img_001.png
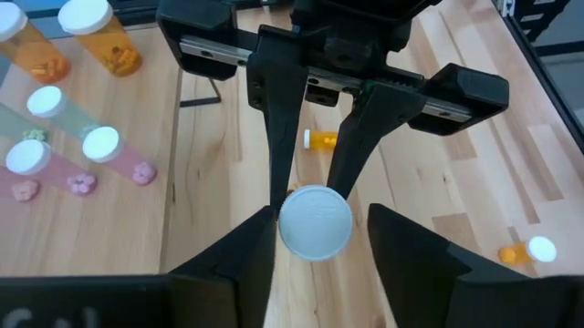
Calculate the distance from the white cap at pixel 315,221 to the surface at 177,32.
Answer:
0.119 metres
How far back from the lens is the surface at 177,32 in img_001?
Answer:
0.148 metres
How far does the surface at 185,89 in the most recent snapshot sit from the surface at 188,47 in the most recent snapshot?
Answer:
0.364 metres
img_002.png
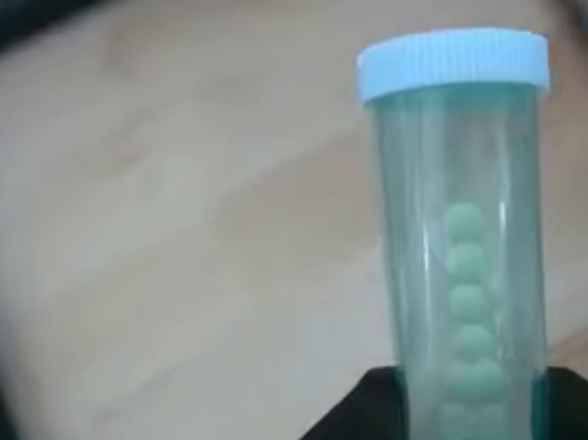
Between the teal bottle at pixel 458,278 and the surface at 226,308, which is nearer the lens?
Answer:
the teal bottle at pixel 458,278
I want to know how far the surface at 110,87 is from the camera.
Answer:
0.274 metres
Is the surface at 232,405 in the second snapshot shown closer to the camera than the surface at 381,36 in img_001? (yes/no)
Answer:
no
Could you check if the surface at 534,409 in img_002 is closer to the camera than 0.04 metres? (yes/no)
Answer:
no
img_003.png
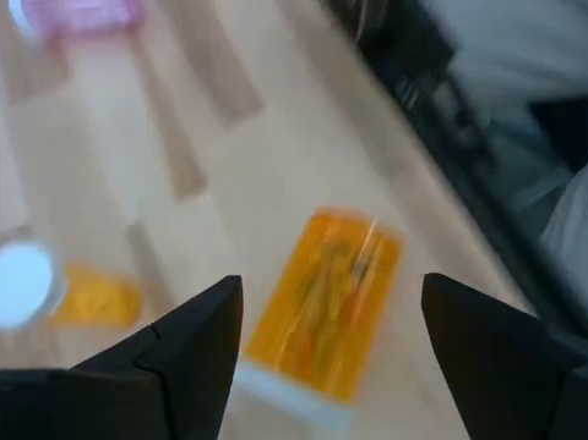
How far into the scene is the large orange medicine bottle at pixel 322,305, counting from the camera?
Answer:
0.165 metres
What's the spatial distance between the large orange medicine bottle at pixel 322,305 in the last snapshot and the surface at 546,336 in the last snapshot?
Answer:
0.103 metres
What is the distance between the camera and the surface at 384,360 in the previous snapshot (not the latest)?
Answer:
0.220 metres
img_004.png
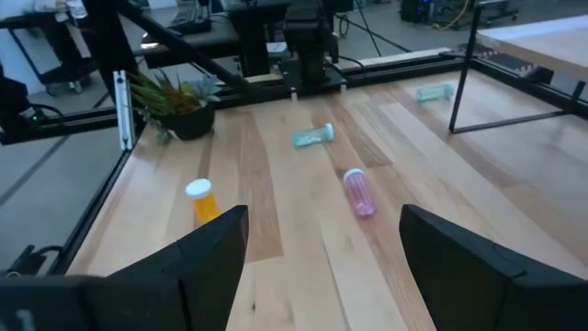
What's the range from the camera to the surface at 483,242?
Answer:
0.076 metres
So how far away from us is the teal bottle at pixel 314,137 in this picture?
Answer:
0.476 metres
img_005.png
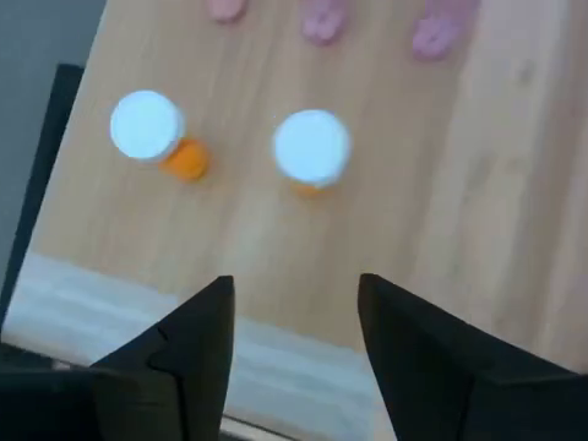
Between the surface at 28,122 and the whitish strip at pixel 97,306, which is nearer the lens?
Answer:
the whitish strip at pixel 97,306
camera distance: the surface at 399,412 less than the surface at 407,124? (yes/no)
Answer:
yes
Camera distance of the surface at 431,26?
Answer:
0.209 metres
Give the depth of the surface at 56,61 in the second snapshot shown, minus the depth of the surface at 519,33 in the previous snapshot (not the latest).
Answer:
-0.073 metres
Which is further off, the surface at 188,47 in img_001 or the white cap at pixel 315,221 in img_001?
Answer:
the surface at 188,47 in img_001
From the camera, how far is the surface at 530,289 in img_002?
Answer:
0.095 metres
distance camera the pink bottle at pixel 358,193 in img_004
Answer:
0.362 metres
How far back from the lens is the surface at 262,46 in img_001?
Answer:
0.143 metres
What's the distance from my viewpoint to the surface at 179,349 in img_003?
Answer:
0.065 metres
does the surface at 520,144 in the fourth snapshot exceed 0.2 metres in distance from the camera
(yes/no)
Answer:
yes
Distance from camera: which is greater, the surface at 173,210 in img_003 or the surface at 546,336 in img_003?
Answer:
the surface at 173,210 in img_003
